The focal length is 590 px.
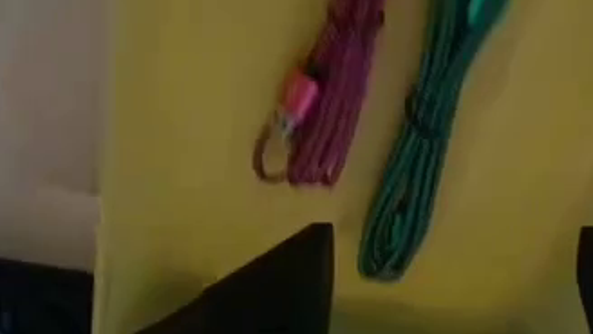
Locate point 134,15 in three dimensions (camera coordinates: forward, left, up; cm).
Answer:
(21.7, 5.5, 5.3)

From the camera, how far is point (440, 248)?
267 millimetres

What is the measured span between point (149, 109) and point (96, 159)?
1.31 inches

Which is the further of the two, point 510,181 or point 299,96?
point 510,181

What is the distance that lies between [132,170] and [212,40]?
0.07 metres

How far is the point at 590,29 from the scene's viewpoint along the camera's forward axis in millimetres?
209

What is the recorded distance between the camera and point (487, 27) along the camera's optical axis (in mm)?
200

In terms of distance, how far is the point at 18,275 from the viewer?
0.897 feet

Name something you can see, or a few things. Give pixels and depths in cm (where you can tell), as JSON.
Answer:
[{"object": "magenta cable", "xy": [351, 2]}, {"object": "yellow tray", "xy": [205, 92], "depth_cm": 23.1}]

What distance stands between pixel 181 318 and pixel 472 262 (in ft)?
0.73

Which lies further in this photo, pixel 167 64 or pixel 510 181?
pixel 510 181

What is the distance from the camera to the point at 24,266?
0.905ft

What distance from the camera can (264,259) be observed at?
0.09 metres

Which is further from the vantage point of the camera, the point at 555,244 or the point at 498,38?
the point at 555,244

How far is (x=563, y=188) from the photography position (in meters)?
0.25

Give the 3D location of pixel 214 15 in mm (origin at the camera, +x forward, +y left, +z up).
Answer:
(214, 28, 54)

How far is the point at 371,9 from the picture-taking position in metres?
0.20
